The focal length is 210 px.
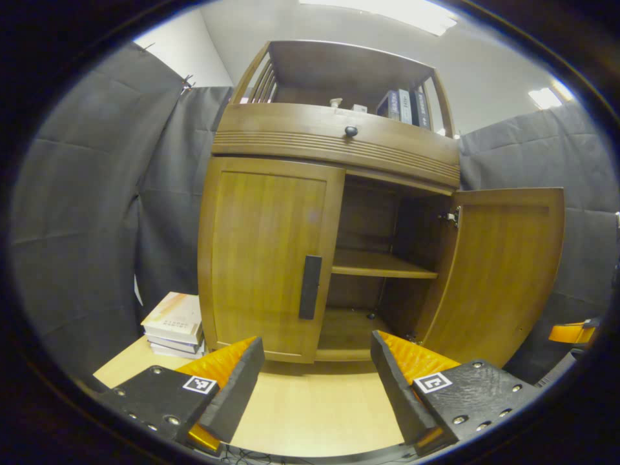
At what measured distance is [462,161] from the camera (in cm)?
106.2

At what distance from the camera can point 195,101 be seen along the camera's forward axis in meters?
0.858

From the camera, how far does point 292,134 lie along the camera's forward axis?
0.405m

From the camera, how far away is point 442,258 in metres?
0.446

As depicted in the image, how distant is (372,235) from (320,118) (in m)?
0.561

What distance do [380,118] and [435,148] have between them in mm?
159

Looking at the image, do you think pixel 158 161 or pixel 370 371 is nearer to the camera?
pixel 370 371

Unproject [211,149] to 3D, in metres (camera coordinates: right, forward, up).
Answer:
(-0.224, 0.396, 0.214)

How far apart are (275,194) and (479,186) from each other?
1.241m

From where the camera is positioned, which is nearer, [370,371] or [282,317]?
[282,317]

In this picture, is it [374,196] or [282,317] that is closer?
[282,317]

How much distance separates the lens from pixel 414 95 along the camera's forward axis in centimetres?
50.8

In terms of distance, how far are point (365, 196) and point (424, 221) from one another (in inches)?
11.47

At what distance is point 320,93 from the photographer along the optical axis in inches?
29.82

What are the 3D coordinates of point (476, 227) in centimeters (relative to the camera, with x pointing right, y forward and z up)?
(35.6, 33.7, 1.5)

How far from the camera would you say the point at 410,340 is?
18.98 inches

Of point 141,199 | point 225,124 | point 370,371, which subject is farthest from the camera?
point 141,199

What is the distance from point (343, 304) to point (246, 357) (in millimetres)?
794

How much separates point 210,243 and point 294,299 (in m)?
0.233

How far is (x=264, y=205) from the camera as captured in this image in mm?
414

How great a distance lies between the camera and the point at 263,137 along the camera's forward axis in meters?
0.403

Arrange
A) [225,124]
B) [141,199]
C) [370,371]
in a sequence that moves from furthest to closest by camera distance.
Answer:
[141,199] → [370,371] → [225,124]

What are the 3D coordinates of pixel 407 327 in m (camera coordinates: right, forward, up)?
(0.311, 0.546, -0.345)
